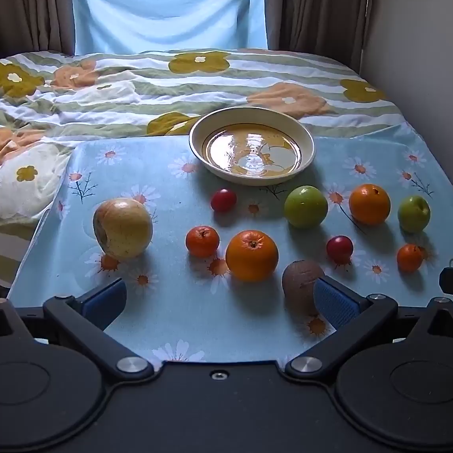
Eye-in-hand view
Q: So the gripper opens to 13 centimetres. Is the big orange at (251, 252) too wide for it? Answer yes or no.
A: No
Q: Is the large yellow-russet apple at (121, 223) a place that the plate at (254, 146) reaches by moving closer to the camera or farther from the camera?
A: Closer
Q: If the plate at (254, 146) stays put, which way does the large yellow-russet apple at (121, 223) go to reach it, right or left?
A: Right
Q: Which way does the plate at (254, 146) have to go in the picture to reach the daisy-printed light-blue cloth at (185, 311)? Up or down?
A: Down
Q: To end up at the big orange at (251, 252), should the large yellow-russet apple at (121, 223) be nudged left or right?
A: Right
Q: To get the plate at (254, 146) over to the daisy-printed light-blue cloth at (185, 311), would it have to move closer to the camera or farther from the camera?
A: Closer
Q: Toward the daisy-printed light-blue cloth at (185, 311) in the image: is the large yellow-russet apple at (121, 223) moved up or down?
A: Down
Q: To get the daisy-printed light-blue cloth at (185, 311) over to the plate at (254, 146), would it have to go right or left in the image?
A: Right
